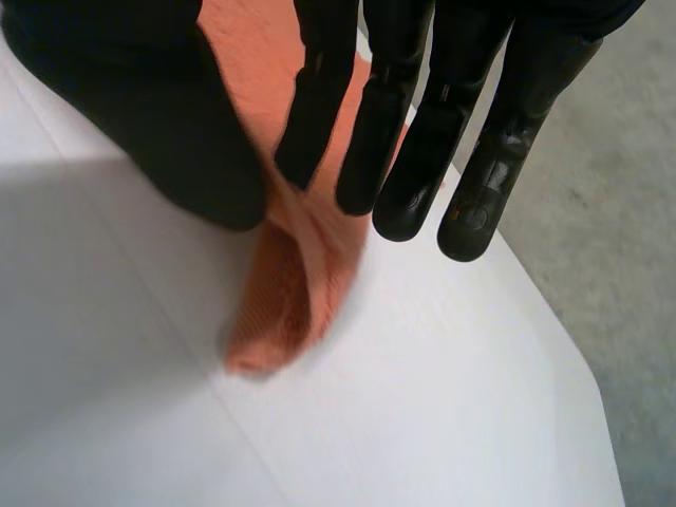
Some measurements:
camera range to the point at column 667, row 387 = 560 millimetres.
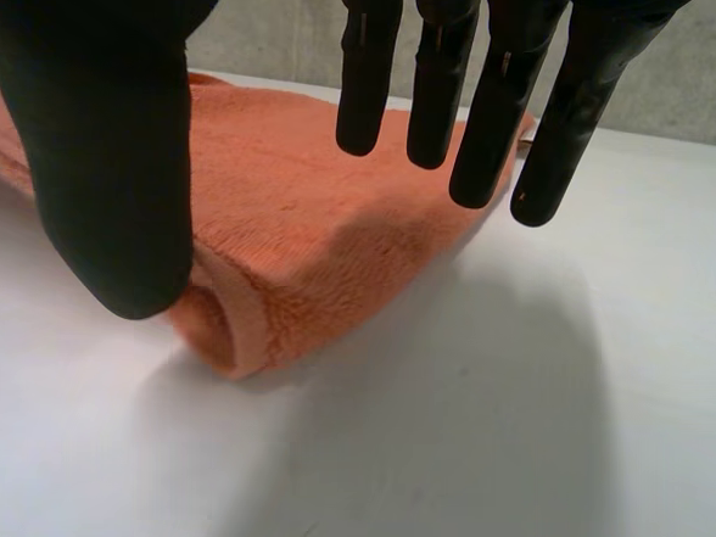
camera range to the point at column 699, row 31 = 521 millimetres.
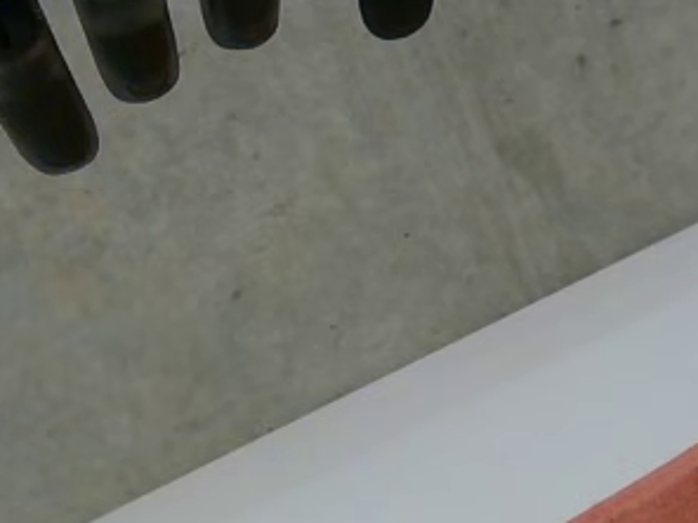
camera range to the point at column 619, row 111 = 718 millimetres.
